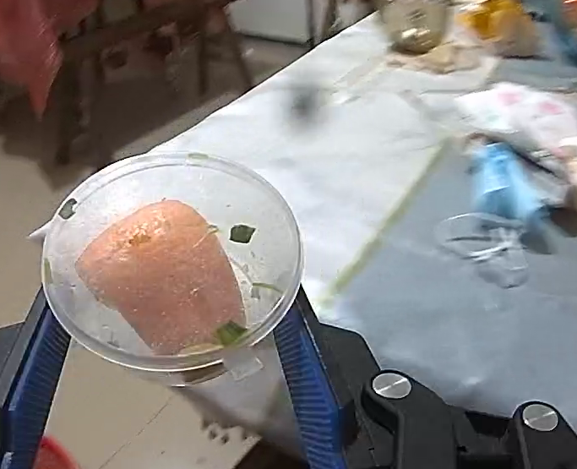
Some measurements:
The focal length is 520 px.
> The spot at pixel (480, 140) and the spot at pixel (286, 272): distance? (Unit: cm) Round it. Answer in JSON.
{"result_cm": 35}
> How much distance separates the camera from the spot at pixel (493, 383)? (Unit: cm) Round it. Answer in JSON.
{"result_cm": 26}
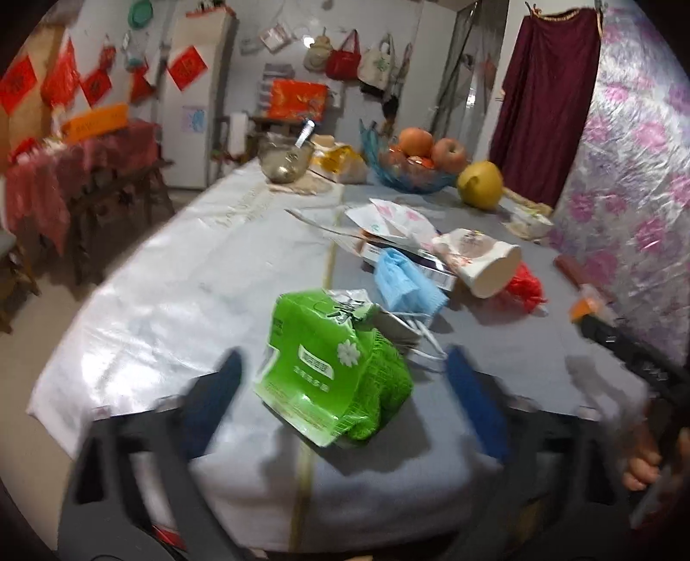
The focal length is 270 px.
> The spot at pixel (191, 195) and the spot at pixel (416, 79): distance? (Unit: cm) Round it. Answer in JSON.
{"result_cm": 224}
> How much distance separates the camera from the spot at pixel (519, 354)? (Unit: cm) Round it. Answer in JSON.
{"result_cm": 21}
